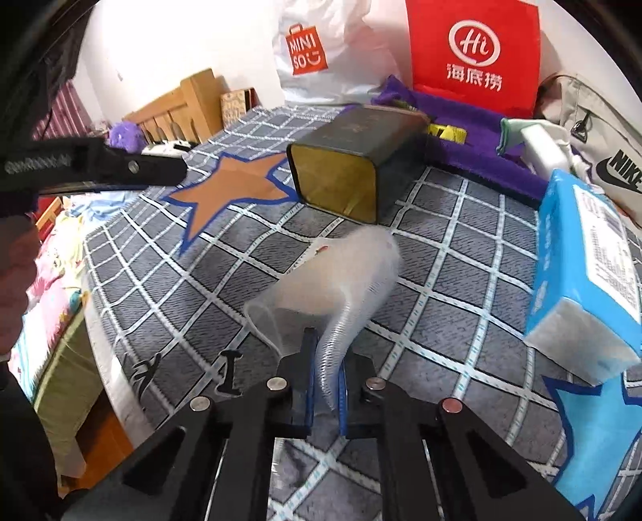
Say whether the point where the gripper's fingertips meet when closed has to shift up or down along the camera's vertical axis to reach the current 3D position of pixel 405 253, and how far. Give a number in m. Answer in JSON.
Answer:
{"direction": "up", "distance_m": 0.050}

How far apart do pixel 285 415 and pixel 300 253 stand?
0.417 feet

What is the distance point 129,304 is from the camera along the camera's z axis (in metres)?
0.169

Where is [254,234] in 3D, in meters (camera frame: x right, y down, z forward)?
(-0.059, -0.032, 0.198)

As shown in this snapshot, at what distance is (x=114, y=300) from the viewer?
17.2 cm

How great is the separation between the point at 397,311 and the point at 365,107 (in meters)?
0.202

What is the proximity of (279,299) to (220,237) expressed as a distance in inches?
4.17

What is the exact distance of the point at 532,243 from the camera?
158 millimetres

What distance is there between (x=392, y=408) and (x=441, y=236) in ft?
0.474

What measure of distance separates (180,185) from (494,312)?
0.365 m

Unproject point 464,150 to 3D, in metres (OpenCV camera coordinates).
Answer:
(0.136, -0.120, 0.195)

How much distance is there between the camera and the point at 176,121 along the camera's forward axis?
84.6 cm

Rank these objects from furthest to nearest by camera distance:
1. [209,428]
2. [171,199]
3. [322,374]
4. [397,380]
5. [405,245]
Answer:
[171,199] → [405,245] → [397,380] → [322,374] → [209,428]

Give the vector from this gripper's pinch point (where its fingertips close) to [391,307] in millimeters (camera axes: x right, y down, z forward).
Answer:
(39, -15, 16)

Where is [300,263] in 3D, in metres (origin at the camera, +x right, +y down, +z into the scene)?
(-0.018, -0.007, 0.174)

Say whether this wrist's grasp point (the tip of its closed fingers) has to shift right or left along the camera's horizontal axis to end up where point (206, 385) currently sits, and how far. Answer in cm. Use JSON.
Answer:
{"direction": "left", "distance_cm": 7.5}

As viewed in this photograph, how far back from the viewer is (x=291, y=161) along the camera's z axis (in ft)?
0.609

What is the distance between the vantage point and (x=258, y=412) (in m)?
0.062

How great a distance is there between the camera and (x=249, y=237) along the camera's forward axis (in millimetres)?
196

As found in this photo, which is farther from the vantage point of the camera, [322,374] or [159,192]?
[159,192]

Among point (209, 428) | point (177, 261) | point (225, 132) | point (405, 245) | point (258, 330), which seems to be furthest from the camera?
point (225, 132)

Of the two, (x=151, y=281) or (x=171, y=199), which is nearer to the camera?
(x=151, y=281)

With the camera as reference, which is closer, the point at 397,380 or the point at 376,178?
the point at 397,380

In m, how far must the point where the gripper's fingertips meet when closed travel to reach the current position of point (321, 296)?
0.027

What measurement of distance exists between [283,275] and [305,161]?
89mm

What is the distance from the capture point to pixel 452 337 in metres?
0.128

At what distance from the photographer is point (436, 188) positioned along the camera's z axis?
0.209 m
